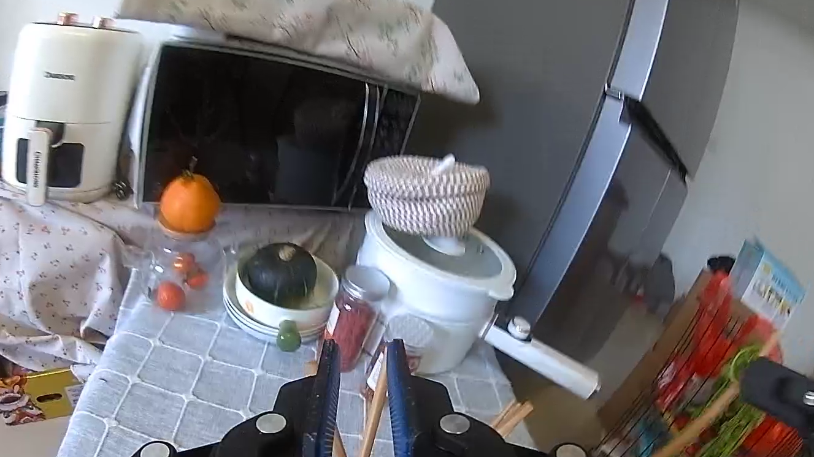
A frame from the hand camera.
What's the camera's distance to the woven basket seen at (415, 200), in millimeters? approximately 477 mm
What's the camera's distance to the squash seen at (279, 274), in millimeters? approximately 503 mm
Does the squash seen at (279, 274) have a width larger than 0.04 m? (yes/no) yes
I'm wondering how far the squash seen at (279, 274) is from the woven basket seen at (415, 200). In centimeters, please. approximately 21 cm
